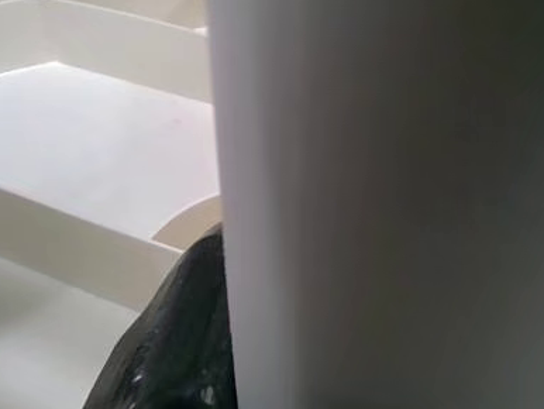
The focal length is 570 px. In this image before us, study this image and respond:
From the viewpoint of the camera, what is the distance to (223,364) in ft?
0.20

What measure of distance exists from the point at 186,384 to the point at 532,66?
0.04m

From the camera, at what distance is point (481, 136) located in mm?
44

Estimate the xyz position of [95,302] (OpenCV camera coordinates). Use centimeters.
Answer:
(-5.1, 2.8, 17.2)

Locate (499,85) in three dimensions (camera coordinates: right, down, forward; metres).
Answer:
(0.018, -0.009, 0.042)

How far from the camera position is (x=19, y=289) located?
0.580 ft

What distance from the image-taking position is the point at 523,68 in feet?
0.13

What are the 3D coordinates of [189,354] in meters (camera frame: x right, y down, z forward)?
(-0.009, 0.016, 0.063)

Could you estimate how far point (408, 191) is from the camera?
0.157 ft

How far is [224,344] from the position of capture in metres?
0.06

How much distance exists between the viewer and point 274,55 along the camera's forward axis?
4.6 centimetres

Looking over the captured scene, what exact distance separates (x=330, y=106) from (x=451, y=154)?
11 mm

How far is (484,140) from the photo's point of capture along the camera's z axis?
0.04 metres

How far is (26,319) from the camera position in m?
0.17
